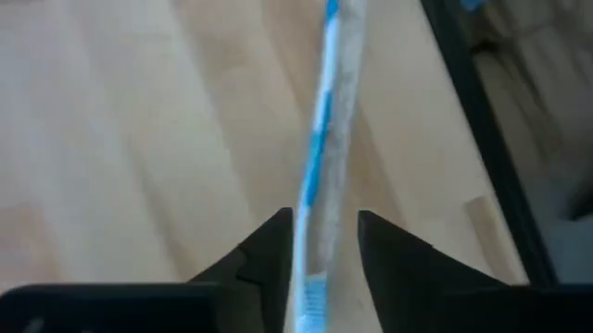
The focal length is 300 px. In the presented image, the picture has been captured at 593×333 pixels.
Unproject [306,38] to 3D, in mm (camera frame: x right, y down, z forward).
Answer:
(5, -90, 204)

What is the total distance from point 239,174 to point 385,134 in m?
0.109

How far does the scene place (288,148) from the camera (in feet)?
0.657

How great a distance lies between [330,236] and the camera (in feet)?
0.687

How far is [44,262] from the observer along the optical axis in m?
0.165

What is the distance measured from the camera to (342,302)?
213 millimetres

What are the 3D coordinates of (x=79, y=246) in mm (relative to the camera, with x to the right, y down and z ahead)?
(-125, 43, 169)

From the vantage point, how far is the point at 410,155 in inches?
8.85

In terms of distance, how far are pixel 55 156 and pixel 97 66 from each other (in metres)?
0.056

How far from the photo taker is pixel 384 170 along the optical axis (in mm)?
220

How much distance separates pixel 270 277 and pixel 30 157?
0.174 metres

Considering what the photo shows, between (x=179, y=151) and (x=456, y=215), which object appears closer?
(x=179, y=151)

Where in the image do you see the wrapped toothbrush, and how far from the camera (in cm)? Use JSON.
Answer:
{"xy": [322, 139], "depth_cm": 20.5}

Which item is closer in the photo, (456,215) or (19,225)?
(19,225)

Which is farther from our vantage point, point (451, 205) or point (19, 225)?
point (451, 205)

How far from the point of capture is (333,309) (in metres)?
0.211

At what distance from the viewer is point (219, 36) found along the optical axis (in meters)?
0.188

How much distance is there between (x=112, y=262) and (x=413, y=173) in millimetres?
209
